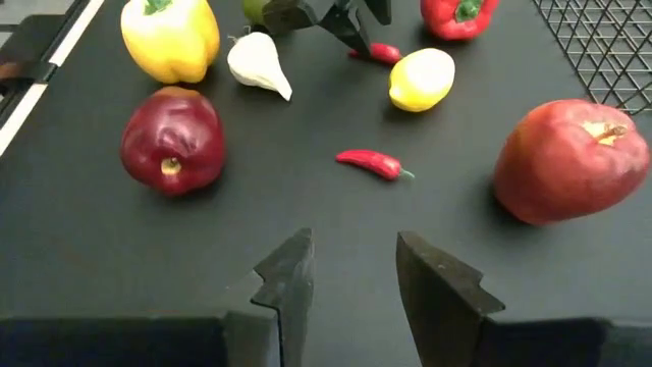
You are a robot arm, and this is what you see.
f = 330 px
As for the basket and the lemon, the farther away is the basket.
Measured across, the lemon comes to 5.5 cm.
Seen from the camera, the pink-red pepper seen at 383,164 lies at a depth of 26.5 cm.
